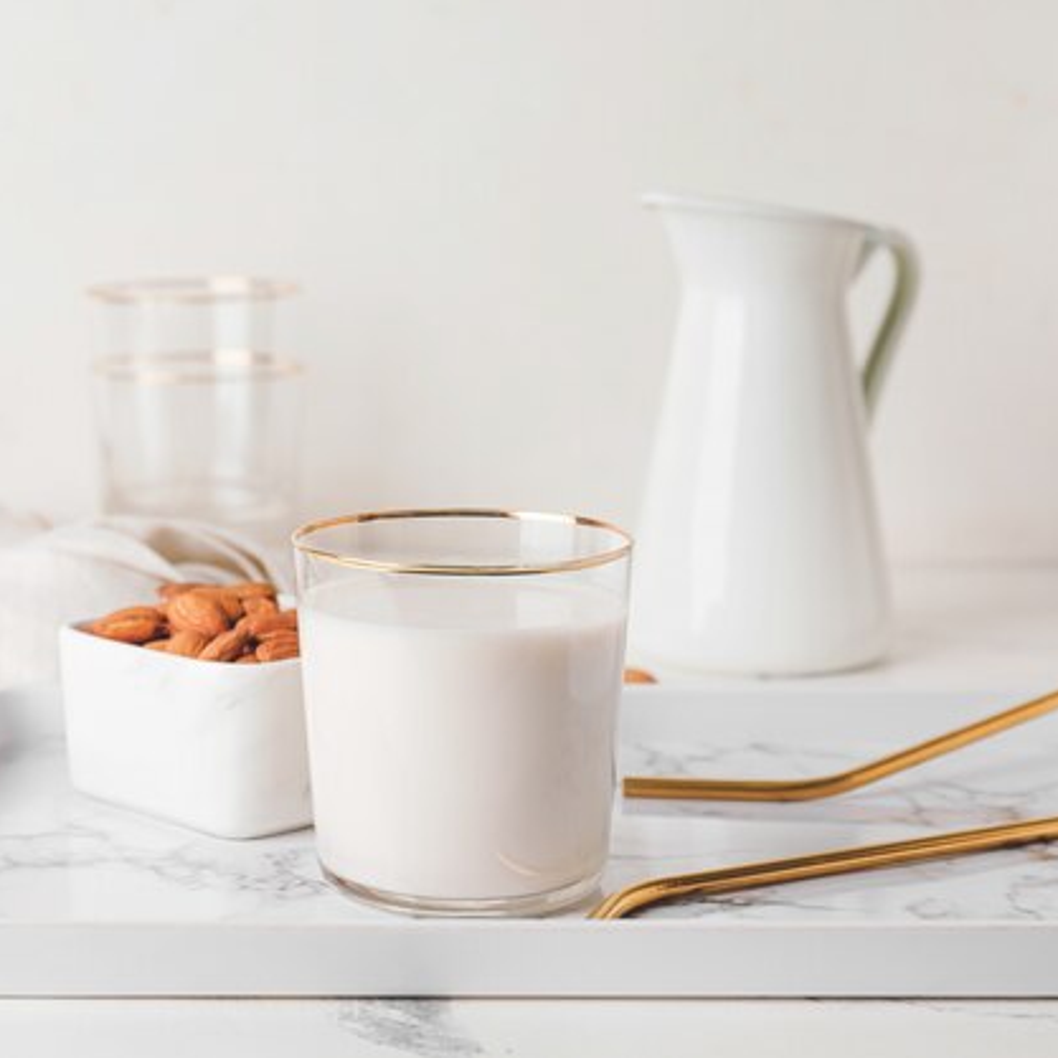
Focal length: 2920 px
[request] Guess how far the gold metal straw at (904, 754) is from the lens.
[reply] Approximately 863 mm.
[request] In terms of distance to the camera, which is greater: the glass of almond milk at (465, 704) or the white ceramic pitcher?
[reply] The white ceramic pitcher.
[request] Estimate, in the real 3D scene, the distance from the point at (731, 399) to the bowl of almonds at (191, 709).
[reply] Approximately 271 mm.
